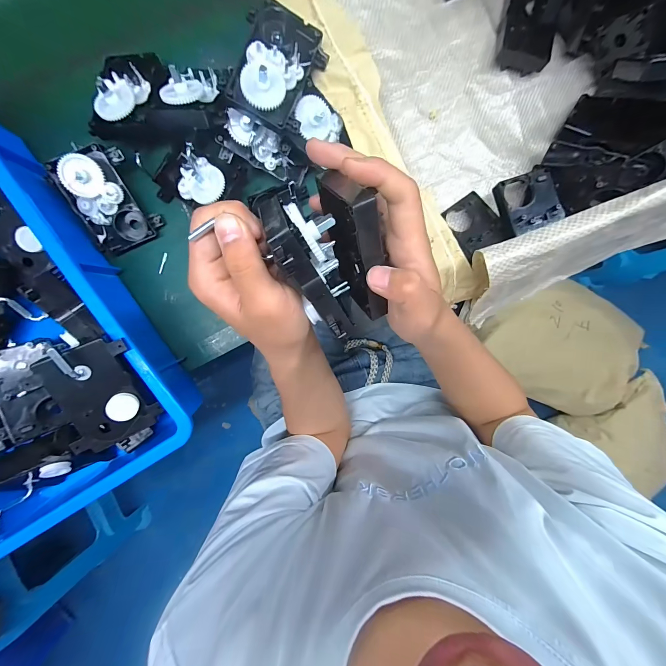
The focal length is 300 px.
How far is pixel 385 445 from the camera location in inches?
15.73

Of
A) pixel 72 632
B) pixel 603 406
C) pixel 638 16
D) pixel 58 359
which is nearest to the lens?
pixel 58 359

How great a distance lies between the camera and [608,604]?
17.7 cm

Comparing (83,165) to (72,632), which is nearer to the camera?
(83,165)

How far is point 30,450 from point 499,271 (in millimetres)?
534

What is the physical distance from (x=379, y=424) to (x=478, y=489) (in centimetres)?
19.3

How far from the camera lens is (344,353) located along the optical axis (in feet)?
1.644

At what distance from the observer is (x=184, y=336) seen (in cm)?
39.1

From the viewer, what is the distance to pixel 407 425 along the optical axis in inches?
15.82

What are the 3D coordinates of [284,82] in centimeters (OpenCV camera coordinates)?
(-4.6, -24.0, 28.6)

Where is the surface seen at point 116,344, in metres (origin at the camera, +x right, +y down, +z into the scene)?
(-0.204, 0.011, 0.281)

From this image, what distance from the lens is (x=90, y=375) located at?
0.280 metres

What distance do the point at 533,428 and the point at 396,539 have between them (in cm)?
20.4

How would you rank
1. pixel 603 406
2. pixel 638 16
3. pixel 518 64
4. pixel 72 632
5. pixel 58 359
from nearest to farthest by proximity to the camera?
pixel 58 359 → pixel 638 16 → pixel 518 64 → pixel 603 406 → pixel 72 632

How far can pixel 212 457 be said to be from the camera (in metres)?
1.186

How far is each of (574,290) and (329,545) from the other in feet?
3.407

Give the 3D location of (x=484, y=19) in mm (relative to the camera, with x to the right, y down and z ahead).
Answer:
(188, -389, 370)

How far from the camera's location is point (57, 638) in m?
1.182

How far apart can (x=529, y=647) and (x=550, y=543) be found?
7.1cm

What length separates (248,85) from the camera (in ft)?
0.908

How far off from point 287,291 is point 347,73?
0.280 metres

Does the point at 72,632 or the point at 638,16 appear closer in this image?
the point at 638,16

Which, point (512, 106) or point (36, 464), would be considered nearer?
point (36, 464)
